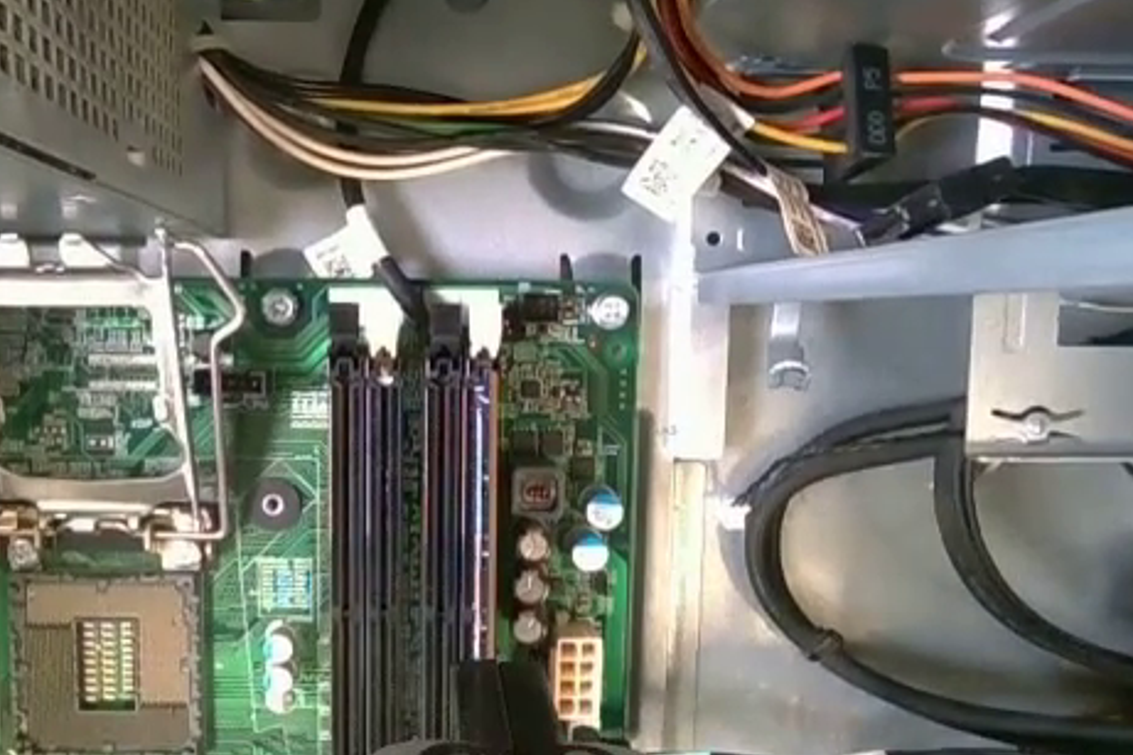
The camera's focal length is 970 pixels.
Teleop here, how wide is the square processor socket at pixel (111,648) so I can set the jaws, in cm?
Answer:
3.9
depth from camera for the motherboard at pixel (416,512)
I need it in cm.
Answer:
21.2
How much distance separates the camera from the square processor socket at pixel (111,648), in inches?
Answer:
8.6
